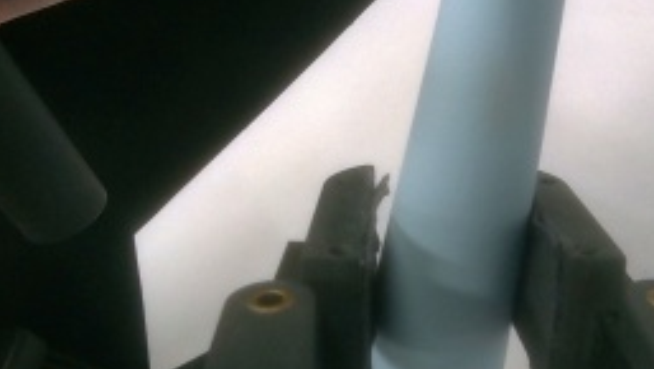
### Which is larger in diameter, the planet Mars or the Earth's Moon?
Mars is larger in diameter, being roughly twice as wide as the Moon.

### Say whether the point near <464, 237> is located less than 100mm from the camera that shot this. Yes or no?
yes

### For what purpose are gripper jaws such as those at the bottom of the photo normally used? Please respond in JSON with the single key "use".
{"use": "grasping and holding objects"}

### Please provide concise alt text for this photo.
Pale blue cylindrical object between dark gripper jaws

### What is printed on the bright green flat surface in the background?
The bright flat surface in the background is white rather than green, and no printing is visible on it.

